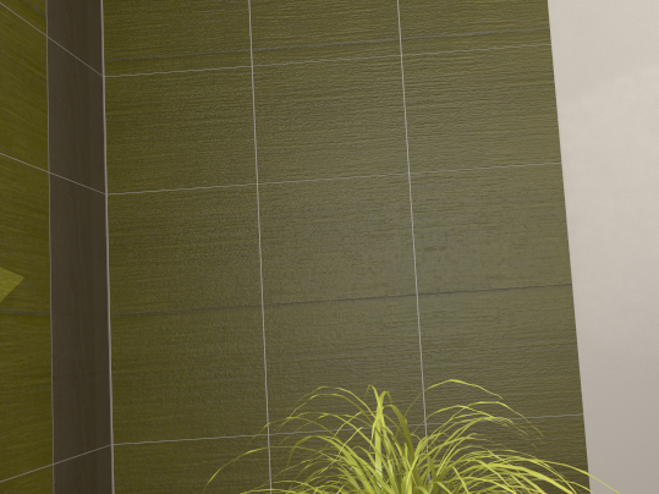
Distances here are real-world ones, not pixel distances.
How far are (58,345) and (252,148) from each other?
3.09 feet

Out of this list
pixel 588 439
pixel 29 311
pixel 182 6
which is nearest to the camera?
pixel 29 311

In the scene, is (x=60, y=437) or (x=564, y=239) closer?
(x=60, y=437)

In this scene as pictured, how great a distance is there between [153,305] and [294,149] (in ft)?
2.32

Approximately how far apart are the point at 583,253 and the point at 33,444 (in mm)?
1806

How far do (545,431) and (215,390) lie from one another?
3.61ft

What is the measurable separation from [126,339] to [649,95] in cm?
196

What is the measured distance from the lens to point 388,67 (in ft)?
12.2

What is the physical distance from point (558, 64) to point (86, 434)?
1.96 m

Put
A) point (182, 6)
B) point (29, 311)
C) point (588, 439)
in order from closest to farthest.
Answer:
point (29, 311) < point (588, 439) < point (182, 6)

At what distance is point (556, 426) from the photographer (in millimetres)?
3561

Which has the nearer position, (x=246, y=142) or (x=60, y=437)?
(x=60, y=437)

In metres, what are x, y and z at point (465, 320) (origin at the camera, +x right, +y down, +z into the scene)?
(0.45, 0.25, 3.62)

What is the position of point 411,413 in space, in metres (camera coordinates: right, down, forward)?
(0.27, 0.55, 3.62)

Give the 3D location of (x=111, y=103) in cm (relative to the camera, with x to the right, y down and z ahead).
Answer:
(-75, -50, 382)

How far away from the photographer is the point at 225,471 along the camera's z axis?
12.1 ft

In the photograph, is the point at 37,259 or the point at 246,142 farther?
the point at 246,142

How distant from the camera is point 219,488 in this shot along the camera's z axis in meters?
3.67

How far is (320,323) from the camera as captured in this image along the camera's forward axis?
12.1 ft

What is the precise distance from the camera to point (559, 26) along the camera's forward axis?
3660 mm

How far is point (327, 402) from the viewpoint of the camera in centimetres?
365

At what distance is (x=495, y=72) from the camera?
3672mm

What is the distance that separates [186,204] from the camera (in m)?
3.76
